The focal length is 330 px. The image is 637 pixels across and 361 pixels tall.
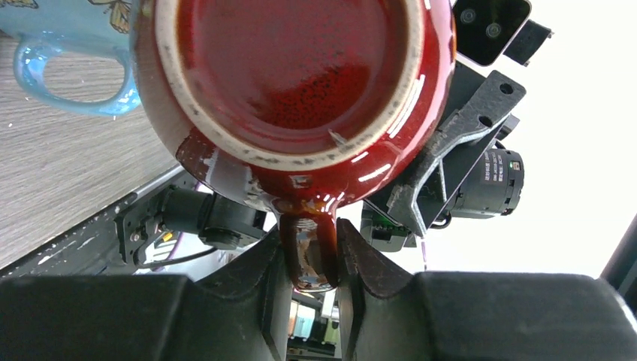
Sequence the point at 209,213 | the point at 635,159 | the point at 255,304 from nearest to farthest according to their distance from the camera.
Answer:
1. the point at 255,304
2. the point at 209,213
3. the point at 635,159

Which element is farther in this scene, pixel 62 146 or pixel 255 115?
pixel 62 146

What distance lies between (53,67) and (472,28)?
318 mm

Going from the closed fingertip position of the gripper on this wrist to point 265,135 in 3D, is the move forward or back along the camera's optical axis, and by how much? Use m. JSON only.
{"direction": "back", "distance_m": 0.051}

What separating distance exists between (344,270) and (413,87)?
0.058m

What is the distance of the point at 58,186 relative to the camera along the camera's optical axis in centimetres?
28.7

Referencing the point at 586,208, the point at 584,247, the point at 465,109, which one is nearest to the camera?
the point at 465,109

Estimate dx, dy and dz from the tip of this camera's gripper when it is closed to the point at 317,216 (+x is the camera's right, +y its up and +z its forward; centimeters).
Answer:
(0.2, 0.6, -3.6)

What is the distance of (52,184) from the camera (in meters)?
0.280

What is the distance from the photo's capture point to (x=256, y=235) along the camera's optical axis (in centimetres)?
43.9

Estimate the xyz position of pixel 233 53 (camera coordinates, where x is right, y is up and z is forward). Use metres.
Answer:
(-0.025, 0.039, 0.097)

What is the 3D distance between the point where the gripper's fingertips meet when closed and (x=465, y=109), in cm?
9.3

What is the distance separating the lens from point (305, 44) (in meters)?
0.097

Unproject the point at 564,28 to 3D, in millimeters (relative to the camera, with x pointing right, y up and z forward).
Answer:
(657, 412, 857)

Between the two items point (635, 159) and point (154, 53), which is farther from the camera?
point (635, 159)

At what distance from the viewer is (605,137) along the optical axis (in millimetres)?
985

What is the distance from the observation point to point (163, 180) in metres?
0.467

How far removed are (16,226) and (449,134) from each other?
12.65 inches

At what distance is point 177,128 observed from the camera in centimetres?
10.1

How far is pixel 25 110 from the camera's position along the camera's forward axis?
0.802 feet

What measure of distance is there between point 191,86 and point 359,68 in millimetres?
50

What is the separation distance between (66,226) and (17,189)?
0.217ft

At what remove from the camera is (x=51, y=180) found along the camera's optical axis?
0.911 feet

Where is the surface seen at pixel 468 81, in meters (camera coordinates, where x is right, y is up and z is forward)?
(0.088, 0.059, 0.189)

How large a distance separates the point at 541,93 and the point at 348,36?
1.081m

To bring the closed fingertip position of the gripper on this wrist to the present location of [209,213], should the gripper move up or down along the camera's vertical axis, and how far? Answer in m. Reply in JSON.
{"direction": "down", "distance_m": 0.024}

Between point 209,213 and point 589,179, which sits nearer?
point 209,213
